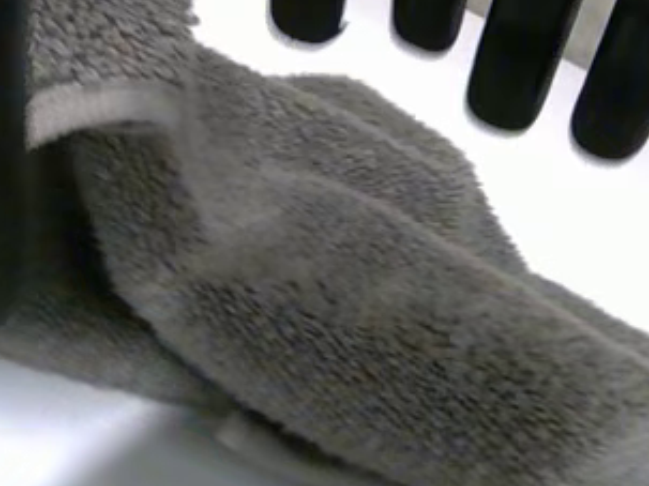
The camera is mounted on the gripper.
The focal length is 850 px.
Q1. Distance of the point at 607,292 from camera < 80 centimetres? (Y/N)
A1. Y

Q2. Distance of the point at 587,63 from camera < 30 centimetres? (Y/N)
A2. N

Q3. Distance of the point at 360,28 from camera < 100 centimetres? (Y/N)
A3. Y

